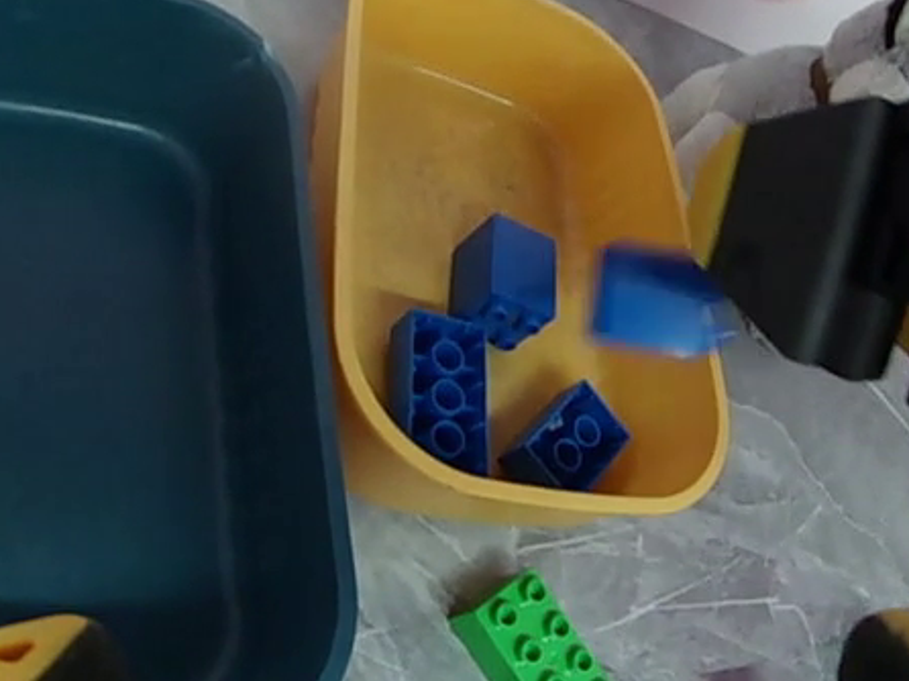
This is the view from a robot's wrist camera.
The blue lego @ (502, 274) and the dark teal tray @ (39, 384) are 17.7 cm apart.
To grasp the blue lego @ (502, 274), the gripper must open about 5.1 cm.
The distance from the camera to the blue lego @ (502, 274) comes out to 33.4 cm.
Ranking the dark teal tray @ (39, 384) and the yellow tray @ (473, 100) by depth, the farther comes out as the yellow tray.
